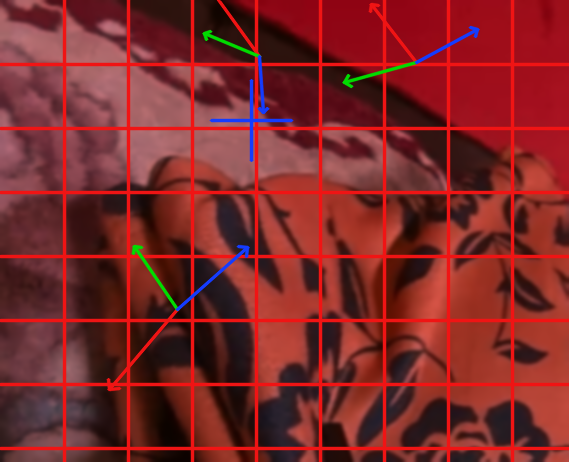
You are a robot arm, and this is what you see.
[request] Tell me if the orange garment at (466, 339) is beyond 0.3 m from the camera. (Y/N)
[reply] N
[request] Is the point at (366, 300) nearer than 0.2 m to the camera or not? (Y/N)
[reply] Y
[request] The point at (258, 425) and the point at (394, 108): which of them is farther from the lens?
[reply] The point at (394, 108)
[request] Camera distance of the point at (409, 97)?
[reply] About 0.410 m
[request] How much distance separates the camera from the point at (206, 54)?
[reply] About 0.282 m
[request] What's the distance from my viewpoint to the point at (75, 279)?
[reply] About 0.134 m
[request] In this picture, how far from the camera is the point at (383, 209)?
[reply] About 0.185 m
